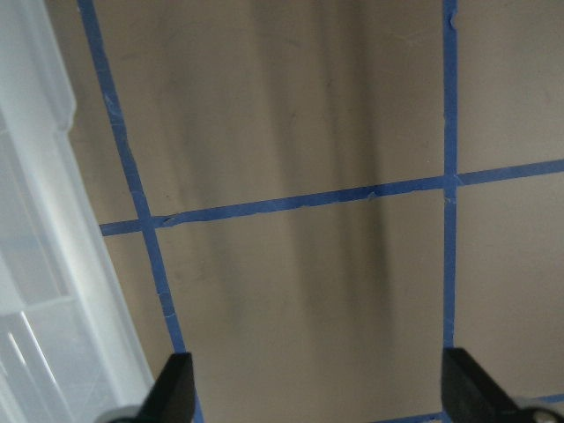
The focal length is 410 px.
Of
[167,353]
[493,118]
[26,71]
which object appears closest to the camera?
[26,71]

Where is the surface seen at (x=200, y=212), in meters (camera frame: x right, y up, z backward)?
(-0.064, -0.001, -0.314)

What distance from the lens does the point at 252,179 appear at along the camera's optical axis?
0.307 metres

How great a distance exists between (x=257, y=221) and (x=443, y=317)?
0.611ft

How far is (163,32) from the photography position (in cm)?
27.0

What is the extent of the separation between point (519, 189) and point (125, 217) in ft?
1.005

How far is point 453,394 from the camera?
0.134 metres

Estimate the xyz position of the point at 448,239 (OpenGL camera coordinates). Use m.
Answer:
(0.134, -0.023, -0.333)

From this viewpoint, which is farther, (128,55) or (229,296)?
(229,296)

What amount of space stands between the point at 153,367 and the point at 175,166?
0.609 feet

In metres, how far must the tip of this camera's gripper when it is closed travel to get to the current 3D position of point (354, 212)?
0.176

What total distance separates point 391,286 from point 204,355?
173 mm

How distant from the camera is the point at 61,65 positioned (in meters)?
0.273

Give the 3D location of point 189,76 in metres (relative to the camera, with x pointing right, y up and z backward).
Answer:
(-0.065, 0.092, -0.280)

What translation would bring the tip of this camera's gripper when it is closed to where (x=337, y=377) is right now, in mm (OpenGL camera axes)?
(37, -95, -217)

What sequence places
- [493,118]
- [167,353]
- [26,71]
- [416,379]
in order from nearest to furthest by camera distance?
[26,71]
[493,118]
[167,353]
[416,379]

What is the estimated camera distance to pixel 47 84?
0.908ft

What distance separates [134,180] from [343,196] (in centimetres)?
15.7

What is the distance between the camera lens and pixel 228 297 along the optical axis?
13.44 inches

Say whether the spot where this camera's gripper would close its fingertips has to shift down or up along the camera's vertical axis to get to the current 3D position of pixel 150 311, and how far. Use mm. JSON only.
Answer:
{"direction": "down", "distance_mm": 26}

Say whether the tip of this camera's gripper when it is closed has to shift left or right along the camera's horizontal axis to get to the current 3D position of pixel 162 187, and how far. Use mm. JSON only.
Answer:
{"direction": "left", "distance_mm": 102}

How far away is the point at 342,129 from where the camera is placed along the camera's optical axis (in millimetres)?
298

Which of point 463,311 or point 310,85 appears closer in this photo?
point 310,85

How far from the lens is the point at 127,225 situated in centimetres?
31.5

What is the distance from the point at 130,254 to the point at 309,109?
0.583 ft

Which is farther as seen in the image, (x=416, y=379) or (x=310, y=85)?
(x=416, y=379)

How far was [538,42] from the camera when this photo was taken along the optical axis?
28.3 centimetres
